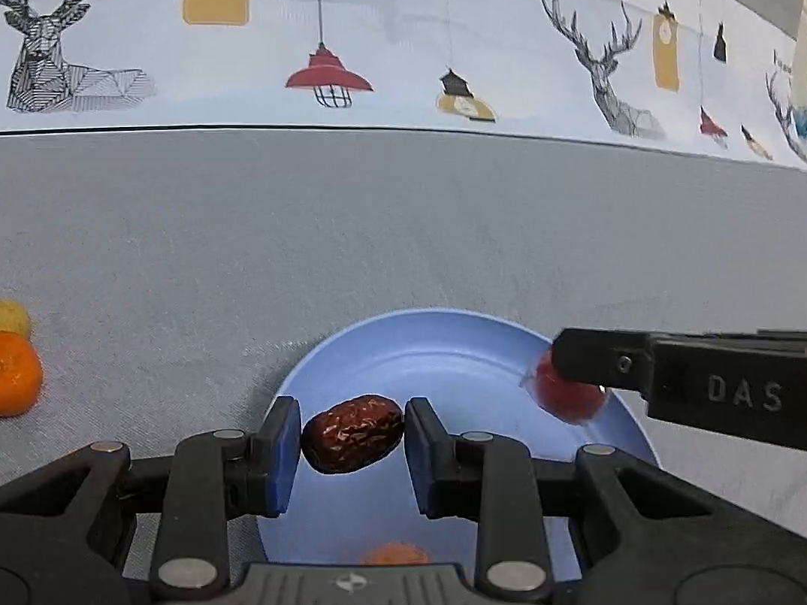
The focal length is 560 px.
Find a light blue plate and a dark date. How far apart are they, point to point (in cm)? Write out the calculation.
Light blue plate: at (469, 361), depth ≈ 28.6 cm
Dark date: at (357, 432), depth ≈ 14.8 cm
Gap in the image plane ≈ 6.0 cm
Depth gap = 28.6 - 14.8 = 13.8 cm
Distance = sqrt(gap in the image plane^2 + depth gap^2) = sqrt(6.0^2 + 13.8^2) = 15.0 cm
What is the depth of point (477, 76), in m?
0.543
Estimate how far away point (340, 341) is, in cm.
25.8
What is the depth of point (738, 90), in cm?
74.4
